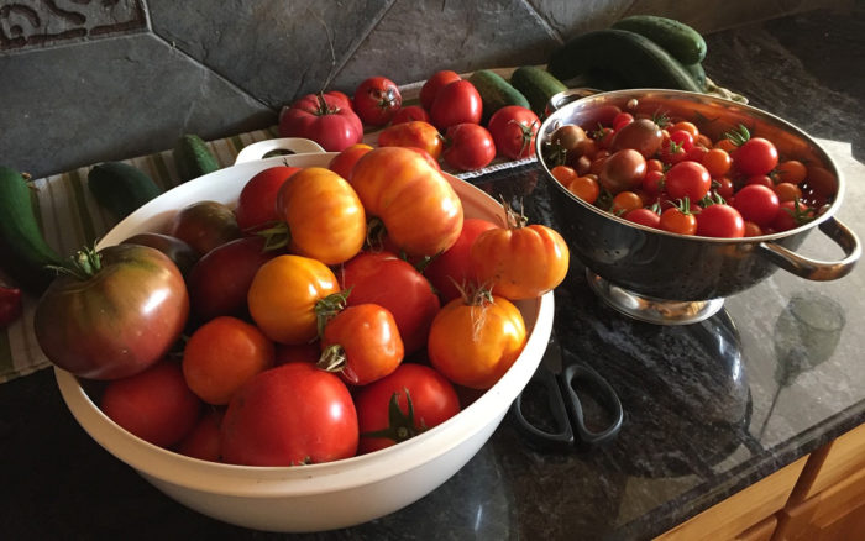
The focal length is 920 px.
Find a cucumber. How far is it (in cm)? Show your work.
Location: (620, 59)
Edges: (554, 51), (690, 74)
Size in the image = sqrt((690 - 554)^2 + (74 - 51)^2) = 138 px
Physical size ≈ 16.8 cm
Distance from the camera = focal length * physical size / size in the image = 920 * 16.8 / 138 = 112.0 cm
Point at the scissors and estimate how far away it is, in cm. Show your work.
Location: (567, 404)
Edges: (536, 369), (601, 442)
Size in the image = sqrt((601 - 536)^2 + (442 - 369)^2) = 98 px
Physical size ≈ 7.3 cm
Distance from the camera = focal length * physical size / size in the image = 920 * 7.3 / 98 = 68.5 cm
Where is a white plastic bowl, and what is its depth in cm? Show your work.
Location: (310, 482)
Edges: (62, 389), (496, 426)
Size in the image = sqrt((496 - 62)^2 + (426 - 389)^2) = 436 px
Physical size ≈ 25.7 cm
Distance from the camera = focal length * physical size / size in the image = 920 * 25.7 / 436 = 54.2 cm
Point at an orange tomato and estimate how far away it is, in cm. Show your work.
Location: (409, 199)
Edges: (366, 155), (452, 243)
Size in the image = sqrt((452 - 366)^2 + (243 - 155)^2) = 123 px
Physical size ≈ 8.3 cm
Distance from the camera = focal length * physical size / size in the image = 920 * 8.3 / 123 = 62.1 cm
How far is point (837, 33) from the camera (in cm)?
138.7
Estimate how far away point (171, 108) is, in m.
1.008
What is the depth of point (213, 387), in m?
0.579
